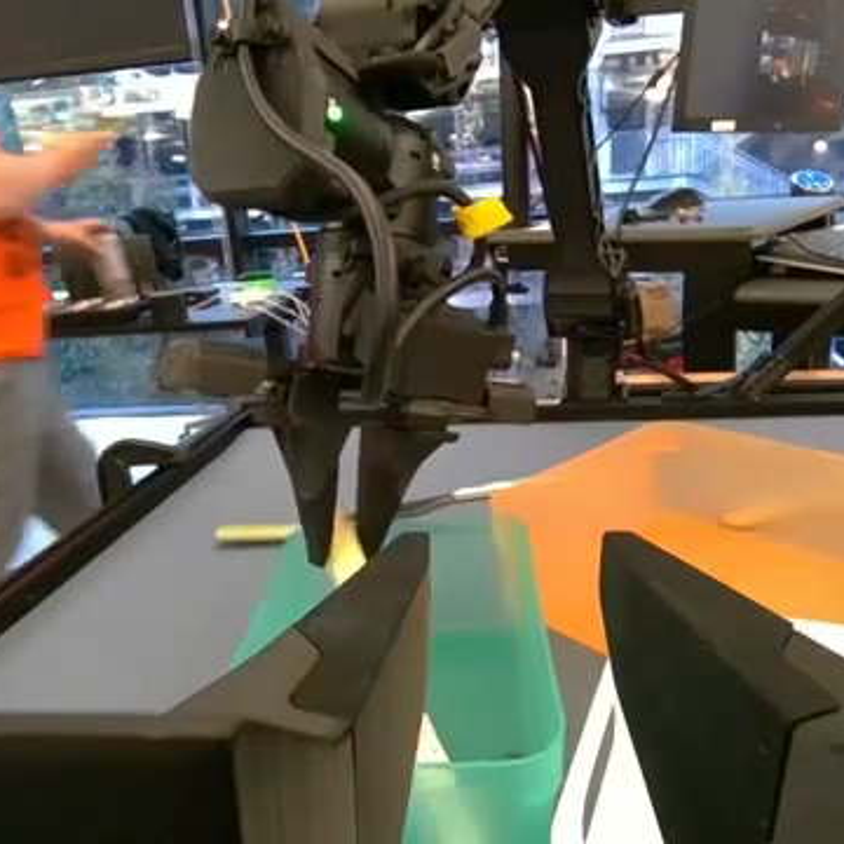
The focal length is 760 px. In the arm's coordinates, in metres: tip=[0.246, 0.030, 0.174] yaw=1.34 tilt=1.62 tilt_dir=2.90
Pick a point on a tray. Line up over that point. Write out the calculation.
Tray: pixel (460, 681)
Where the gripper would land: below the picture
Offset right in the picture ≈ -0.012 m
Offset up in the picture ≈ 0.224 m
Picture right, in the arm's axes = (cos(yaw), sin(yaw)) = (cos(1.34), sin(1.34)) = (0.229, 0.973)
Picture up, in the arm's axes = (-sin(yaw), cos(yaw)) = (-0.973, 0.229)
Move = offset right × picture right + offset up × picture up = -0.012 × (0.229, 0.973) + 0.224 × (-0.973, 0.229) = (-0.221, 0.040) m
Goal = tip + move = (0.246, 0.030) + (-0.221, 0.040) = (0.025, 0.070) m
Length of the move = √((-0.221)² + 0.040²) = 0.225 m
Lined up to begin with (within 0.02 m)? 0.225 ≥ 0.02, so no
